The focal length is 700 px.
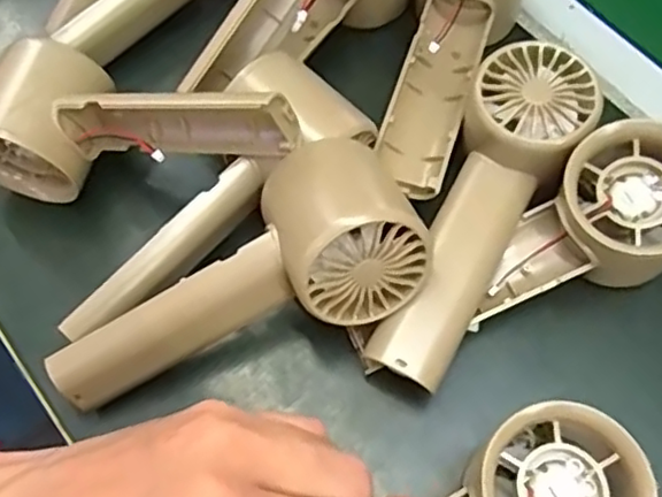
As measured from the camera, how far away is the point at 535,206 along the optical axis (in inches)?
12.04

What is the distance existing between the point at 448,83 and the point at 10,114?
0.199 m

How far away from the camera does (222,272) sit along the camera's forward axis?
279mm

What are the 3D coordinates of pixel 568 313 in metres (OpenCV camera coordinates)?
(0.107, 0.029, 0.317)

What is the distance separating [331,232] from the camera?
0.817 ft

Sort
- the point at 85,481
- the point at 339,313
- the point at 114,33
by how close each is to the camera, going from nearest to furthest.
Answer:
the point at 85,481, the point at 339,313, the point at 114,33

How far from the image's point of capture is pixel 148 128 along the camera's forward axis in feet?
1.037

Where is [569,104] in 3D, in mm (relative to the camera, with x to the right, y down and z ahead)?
(101, -61, 299)

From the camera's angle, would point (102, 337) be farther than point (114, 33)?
No

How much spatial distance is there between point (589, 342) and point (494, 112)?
11.0cm

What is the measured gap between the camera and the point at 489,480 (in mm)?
240

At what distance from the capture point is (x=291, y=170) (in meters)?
0.284

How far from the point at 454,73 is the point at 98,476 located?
0.241m

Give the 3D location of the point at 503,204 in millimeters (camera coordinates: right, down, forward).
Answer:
(74, -19, 303)

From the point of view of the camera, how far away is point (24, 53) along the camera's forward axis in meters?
0.310

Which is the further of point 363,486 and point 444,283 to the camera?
point 444,283

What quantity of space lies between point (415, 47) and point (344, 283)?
0.136m

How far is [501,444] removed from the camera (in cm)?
24.3

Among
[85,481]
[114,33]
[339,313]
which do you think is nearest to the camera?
[85,481]

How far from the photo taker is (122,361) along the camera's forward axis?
10.92 inches

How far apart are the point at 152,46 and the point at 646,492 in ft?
1.045

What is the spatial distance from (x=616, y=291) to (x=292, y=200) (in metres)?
0.155

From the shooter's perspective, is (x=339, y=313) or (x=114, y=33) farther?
(x=114, y=33)
